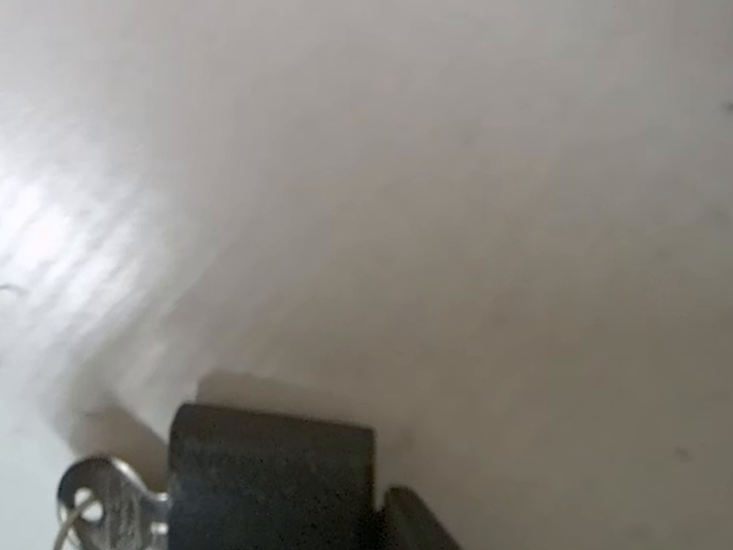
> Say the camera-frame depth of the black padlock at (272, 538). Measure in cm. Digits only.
10.0
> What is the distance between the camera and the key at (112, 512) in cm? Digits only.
11.3
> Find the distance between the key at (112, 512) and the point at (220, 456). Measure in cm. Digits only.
2.8
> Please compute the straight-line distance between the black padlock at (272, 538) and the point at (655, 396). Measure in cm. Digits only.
5.3
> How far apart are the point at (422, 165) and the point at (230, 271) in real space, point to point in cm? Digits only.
3.1
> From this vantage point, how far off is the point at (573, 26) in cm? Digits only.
9.3
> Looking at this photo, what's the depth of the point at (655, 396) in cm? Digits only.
10.8
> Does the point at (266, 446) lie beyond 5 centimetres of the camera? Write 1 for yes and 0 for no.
1
